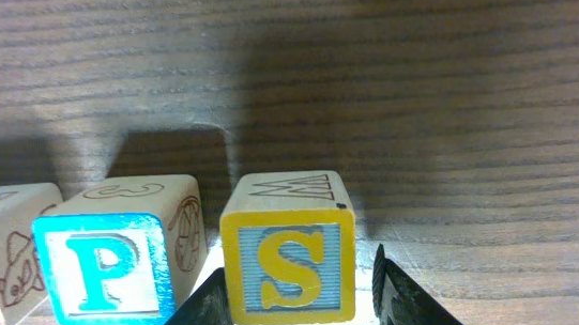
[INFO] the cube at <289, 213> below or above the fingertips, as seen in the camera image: above
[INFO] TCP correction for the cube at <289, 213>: 0.001 m left; 0.031 m up
